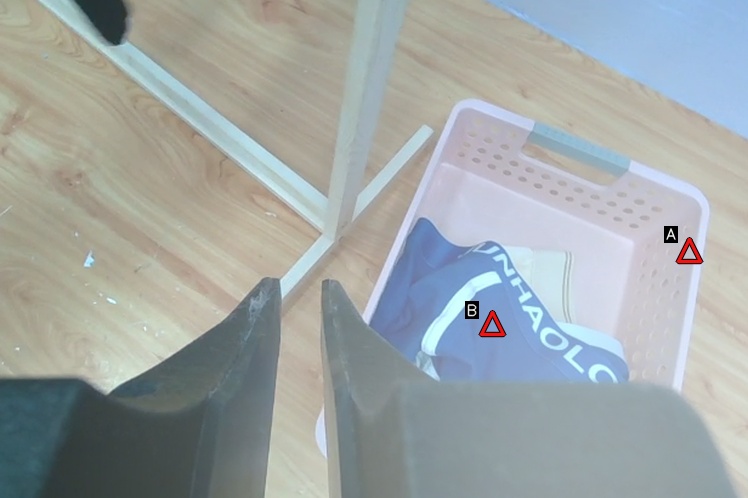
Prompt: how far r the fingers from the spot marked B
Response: 23.9 cm

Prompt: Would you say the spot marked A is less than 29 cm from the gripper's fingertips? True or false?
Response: False

